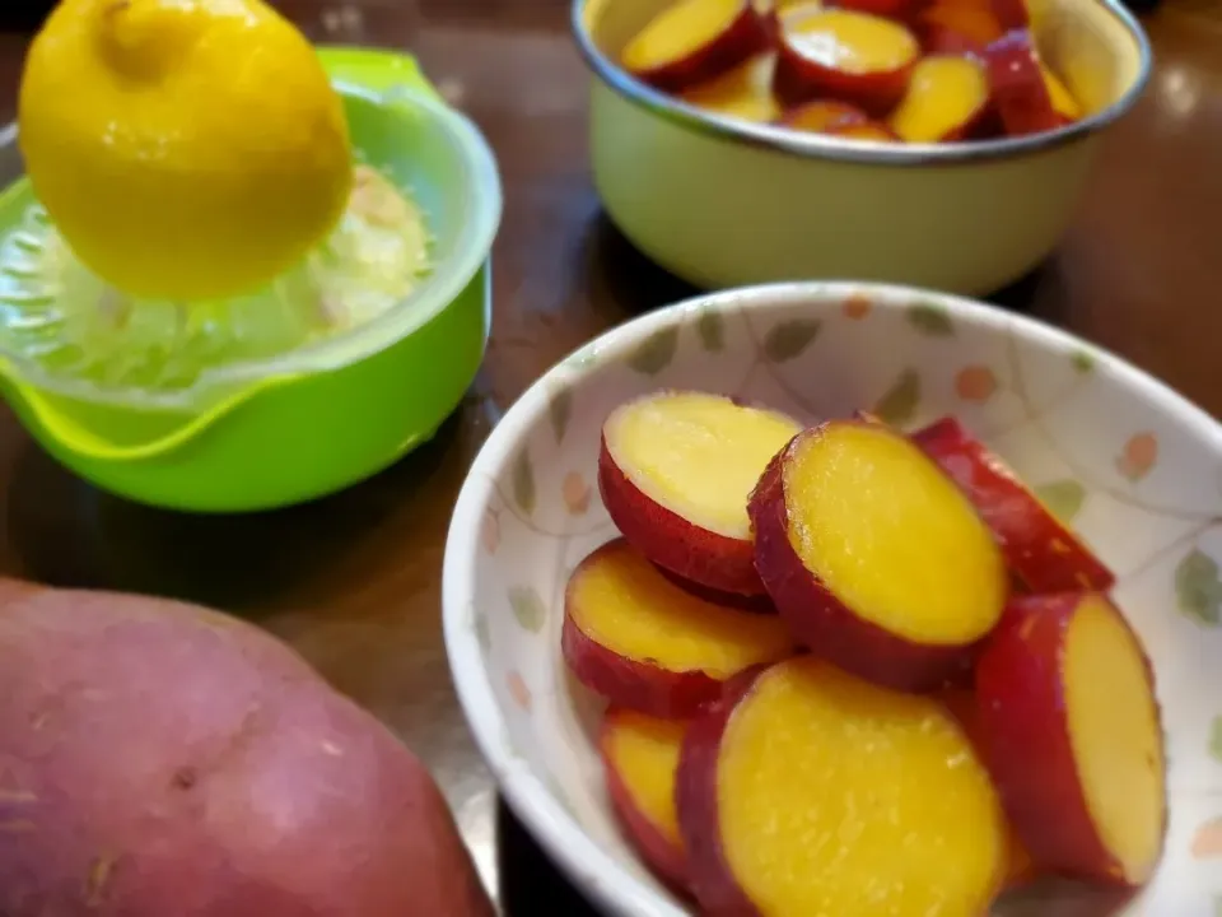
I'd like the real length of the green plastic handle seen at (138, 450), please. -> approx. 2.1 inches
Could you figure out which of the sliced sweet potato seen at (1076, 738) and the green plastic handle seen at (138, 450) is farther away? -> the green plastic handle
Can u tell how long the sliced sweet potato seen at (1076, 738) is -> approx. 2.0 inches
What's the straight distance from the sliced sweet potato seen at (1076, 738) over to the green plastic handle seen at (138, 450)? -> approx. 7.5 inches
